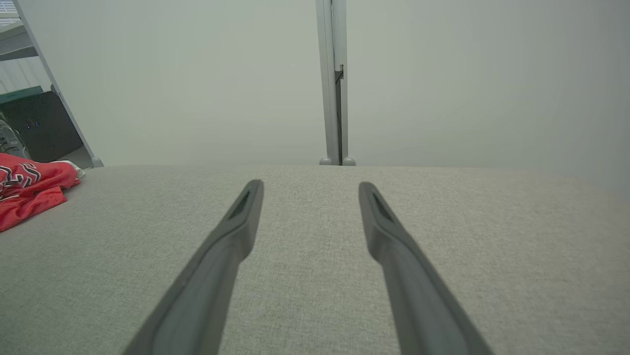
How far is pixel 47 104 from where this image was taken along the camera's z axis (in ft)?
5.08

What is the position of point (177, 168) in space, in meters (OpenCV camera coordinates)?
(-0.279, -0.013, 0.493)

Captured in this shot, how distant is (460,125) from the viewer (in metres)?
0.60

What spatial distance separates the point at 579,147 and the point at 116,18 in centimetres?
127.2

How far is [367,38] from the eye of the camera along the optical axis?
0.56 meters

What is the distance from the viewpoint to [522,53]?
500 millimetres

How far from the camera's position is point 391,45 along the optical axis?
0.55 meters

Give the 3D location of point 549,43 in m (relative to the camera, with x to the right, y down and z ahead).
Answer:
(0.501, -0.279, 0.479)

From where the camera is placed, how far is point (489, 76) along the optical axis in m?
0.54

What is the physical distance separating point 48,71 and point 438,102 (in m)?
1.26

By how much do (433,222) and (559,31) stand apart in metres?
0.55

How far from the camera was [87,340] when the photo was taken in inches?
7.40

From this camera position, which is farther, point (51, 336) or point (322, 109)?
point (322, 109)

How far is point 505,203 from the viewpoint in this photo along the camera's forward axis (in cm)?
29.1

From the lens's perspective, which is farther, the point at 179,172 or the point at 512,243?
the point at 179,172

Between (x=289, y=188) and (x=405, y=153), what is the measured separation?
0.44 m

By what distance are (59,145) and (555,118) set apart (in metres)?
2.63

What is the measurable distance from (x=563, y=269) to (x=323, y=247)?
0.716ft

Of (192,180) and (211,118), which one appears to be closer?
(192,180)

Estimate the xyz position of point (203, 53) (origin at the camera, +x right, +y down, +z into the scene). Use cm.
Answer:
(-30.0, -33.2, 65.3)

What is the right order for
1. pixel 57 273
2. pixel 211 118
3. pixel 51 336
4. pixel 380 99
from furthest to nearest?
pixel 211 118
pixel 380 99
pixel 57 273
pixel 51 336

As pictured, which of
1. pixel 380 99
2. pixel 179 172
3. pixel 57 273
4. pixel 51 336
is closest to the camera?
pixel 51 336

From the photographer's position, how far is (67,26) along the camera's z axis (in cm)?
69.1
